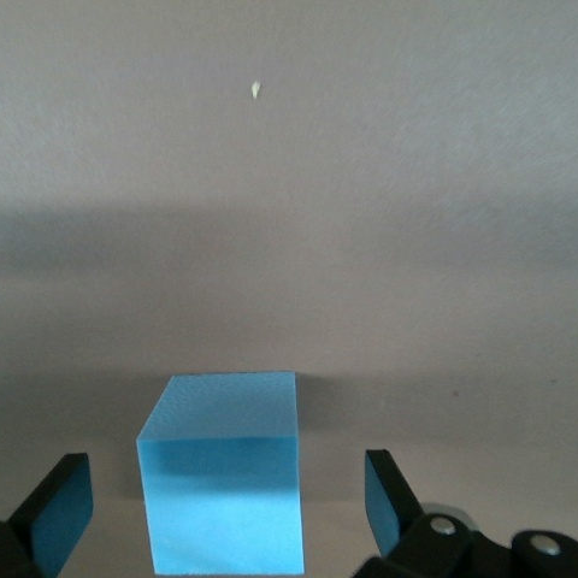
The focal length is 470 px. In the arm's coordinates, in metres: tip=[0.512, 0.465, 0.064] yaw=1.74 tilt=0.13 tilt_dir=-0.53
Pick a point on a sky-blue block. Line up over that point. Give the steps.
Sky-blue block: at (223, 477)
Spot straight below the gripper: (228, 460)
Offset right in the image ≈ -0.002 m
Offset up in the image ≈ -0.007 m
Image right, in the arm's axes = (cos(yaw), sin(yaw)) = (cos(1.74), sin(1.74)) = (-0.168, 0.986)
Image up, in the arm's axes = (-sin(yaw), cos(yaw)) = (-0.986, -0.168)
Move = offset right · image right + offset up · image up = -0.002 · (-0.168, 0.986) + (-0.007) · (-0.986, -0.168) = (0.007, -0.001) m
Goal = tip + move = (0.512, 0.465) + (0.007, -0.001) = (0.519, 0.464) m
Length of the move = √(0.007² + (-0.001)²) = 0.007 m
Lined up before moving (within 0.02 m)? 0.007 < 0.02, so yes
